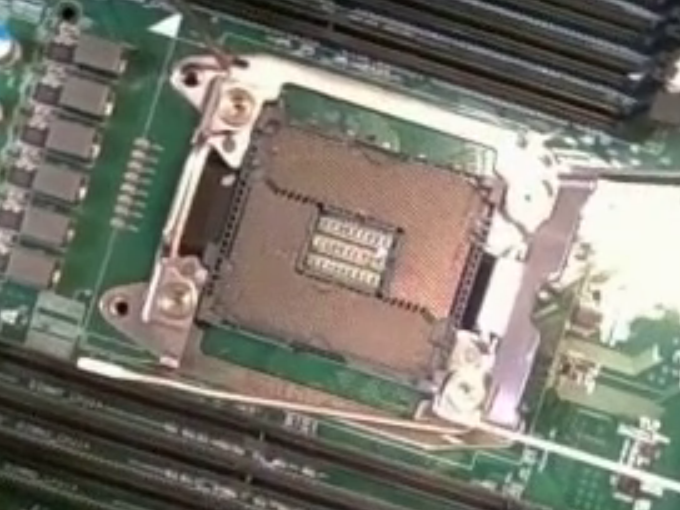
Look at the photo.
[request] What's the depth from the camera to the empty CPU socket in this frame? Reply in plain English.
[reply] Maybe 22.9 cm.
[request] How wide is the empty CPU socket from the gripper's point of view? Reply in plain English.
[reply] 5.7 cm wide.
